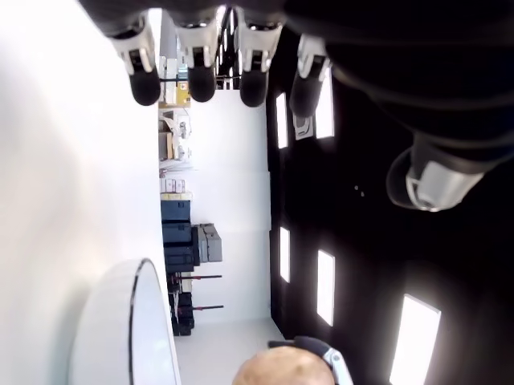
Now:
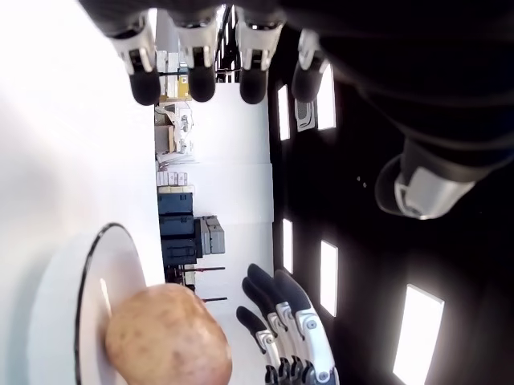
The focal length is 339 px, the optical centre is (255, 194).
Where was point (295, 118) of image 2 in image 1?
[293, 126]
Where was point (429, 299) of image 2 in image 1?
[426, 309]
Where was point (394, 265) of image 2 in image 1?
[392, 275]
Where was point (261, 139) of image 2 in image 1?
[259, 147]
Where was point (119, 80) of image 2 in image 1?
[130, 95]
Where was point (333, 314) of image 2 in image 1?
[330, 324]
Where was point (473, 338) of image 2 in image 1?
[470, 346]
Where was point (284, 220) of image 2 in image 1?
[281, 228]
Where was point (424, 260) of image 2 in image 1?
[422, 269]
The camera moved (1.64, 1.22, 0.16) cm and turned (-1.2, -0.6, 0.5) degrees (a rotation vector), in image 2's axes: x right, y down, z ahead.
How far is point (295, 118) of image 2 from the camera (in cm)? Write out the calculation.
In image 1: (293, 126)
Lens distortion: small
With the camera's turn undone = (293, 126) rotated by (1.2, 0.6, -0.5) degrees = (296, 118)
Parallax in x = 296 − 295 = 1 px, too small to triangulate
Depth ≈ 394.4 cm
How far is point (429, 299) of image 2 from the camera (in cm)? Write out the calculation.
In image 1: (426, 309)
Lens distortion: too large to triangulate
Depth ≈ 203.2 cm
